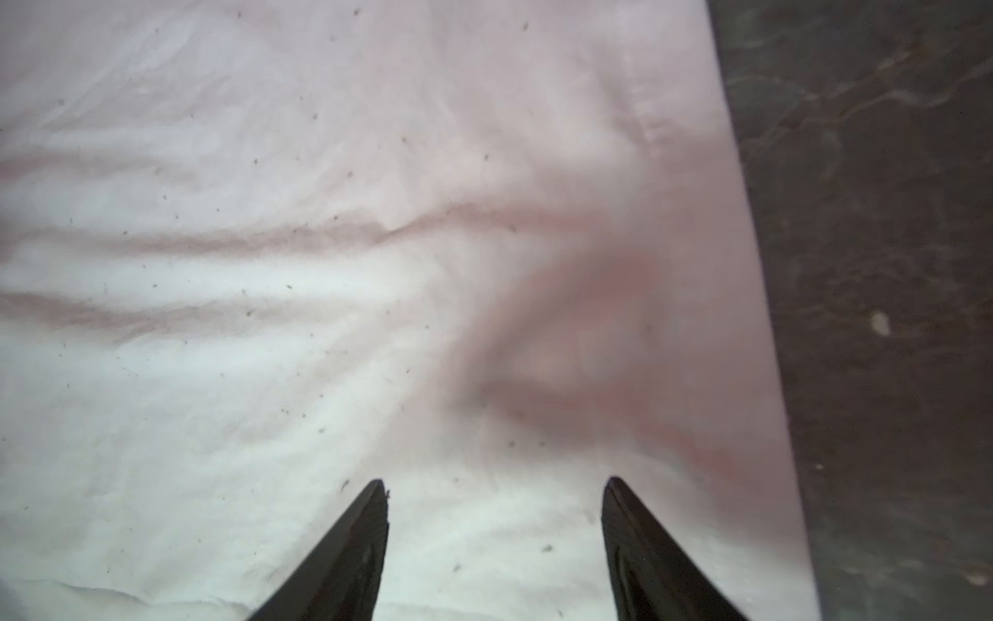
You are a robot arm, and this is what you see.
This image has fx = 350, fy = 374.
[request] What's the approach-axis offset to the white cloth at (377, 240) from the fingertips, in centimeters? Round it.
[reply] 7
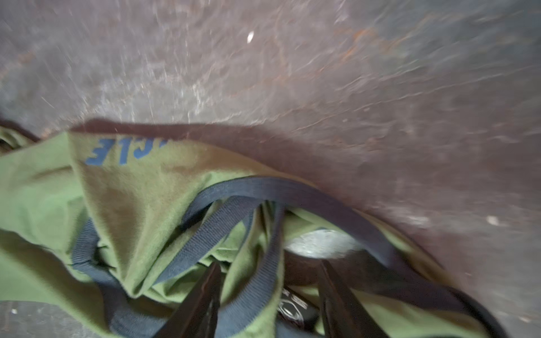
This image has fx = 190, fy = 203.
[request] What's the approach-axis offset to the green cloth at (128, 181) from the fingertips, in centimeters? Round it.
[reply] 8
